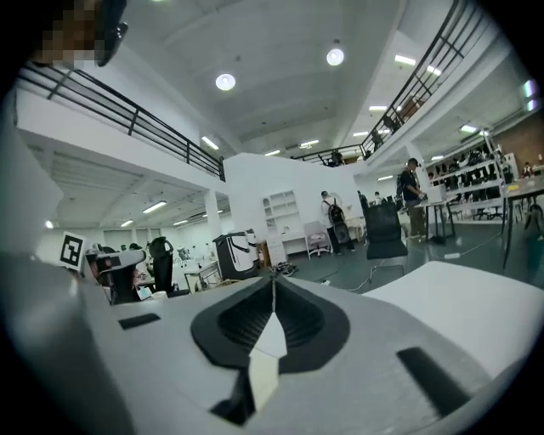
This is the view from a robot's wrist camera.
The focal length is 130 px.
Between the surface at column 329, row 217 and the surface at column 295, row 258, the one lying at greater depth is the surface at column 295, row 258.
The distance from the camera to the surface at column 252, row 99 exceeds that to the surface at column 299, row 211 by 75 cm.
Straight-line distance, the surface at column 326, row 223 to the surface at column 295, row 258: 127 cm.
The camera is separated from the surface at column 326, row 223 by 312 cm.
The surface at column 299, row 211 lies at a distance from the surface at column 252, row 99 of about 504 cm.
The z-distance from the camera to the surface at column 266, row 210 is 371 cm.
